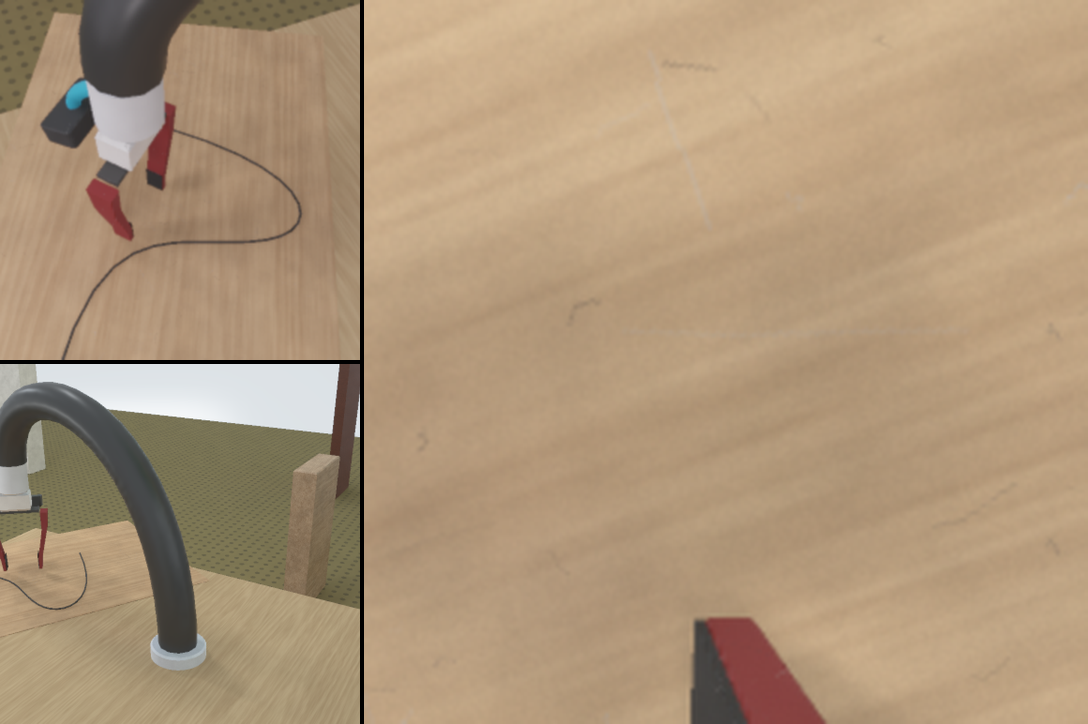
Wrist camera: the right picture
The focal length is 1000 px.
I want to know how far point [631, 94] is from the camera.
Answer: 0.12 m
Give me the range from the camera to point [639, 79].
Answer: 0.12 m
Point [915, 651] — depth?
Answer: 0.14 m
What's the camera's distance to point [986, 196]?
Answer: 0.13 m
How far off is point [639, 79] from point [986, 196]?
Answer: 0.04 m
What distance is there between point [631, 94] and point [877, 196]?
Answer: 0.03 m
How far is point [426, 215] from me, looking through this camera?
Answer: 0.12 m
